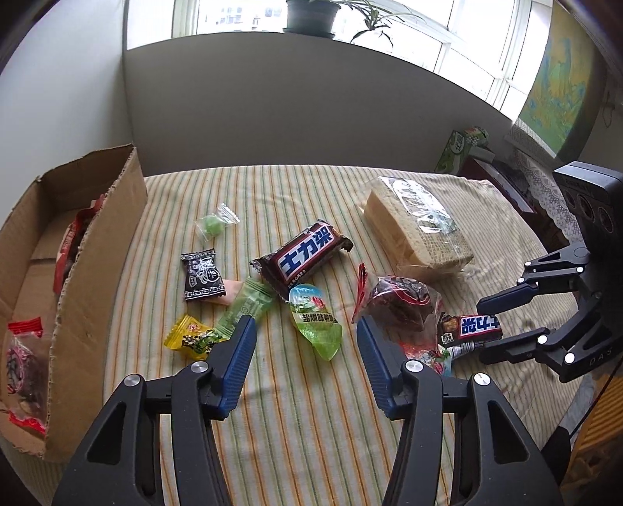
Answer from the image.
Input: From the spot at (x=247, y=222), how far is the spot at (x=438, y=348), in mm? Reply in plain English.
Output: The Euclidean distance from the spot at (x=247, y=222) to the spot at (x=438, y=348) measures 186 millimeters.
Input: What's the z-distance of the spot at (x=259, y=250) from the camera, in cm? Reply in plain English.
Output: Looking through the camera, the spot at (x=259, y=250) is about 19.1 centimeters away.
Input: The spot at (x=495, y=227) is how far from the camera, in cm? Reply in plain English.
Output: From the viewpoint of this photo, the spot at (x=495, y=227) is 28.7 centimeters away.
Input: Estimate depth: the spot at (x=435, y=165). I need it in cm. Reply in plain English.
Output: The z-distance from the camera to the spot at (x=435, y=165) is 84.8 centimeters.
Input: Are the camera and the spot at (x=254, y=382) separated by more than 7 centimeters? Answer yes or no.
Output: yes
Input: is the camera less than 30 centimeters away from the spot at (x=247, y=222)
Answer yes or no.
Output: yes
